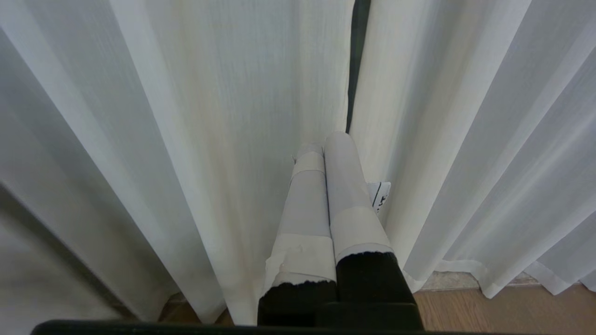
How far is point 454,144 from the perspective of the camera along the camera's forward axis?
0.41 m

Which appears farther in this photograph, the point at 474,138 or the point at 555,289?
the point at 555,289

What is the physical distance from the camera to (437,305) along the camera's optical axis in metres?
0.85

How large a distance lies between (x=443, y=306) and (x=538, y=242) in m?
0.31

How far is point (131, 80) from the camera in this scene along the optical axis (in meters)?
0.40

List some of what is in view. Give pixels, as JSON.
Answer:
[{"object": "dark slit", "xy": [356, 60]}]

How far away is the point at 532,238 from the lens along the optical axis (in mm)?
697

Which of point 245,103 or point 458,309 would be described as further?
point 458,309

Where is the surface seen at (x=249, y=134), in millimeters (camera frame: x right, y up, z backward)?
(-78, 53, -469)

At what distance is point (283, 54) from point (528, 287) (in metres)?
0.98

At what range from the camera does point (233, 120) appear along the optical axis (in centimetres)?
45.1

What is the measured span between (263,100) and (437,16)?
0.796 feet

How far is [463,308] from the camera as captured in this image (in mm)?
841

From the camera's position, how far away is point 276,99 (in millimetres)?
430

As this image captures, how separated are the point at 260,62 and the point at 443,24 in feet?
0.74

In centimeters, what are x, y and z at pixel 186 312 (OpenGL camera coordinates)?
(-30.5, -38.7, -80.0)

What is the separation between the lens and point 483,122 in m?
0.48
